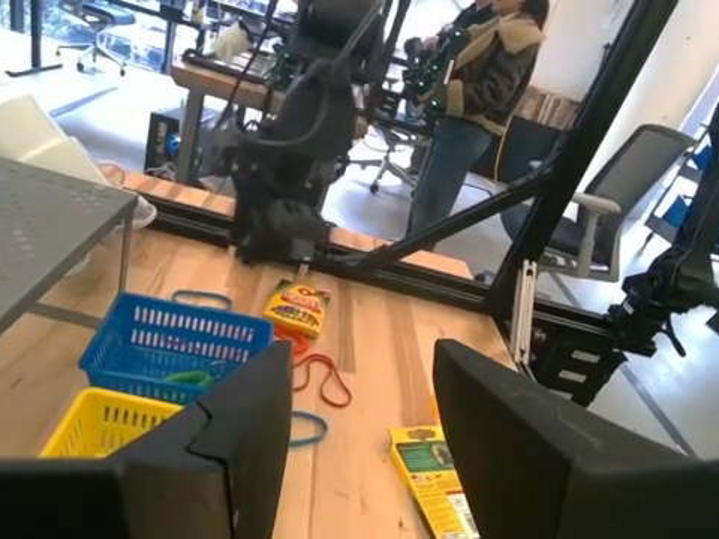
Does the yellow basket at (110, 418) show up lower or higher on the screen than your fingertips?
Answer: lower
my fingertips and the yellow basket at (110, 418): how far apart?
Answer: 32.0 cm
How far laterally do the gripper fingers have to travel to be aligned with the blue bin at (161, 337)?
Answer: 17.5 cm to the left
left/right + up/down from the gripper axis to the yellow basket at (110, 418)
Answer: 17.3 cm to the left, then 17.1 cm down
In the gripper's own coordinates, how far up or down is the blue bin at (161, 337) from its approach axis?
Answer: 16.9 cm down
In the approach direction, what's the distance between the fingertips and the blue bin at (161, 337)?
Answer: 33.5 cm
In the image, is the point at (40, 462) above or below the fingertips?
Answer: below
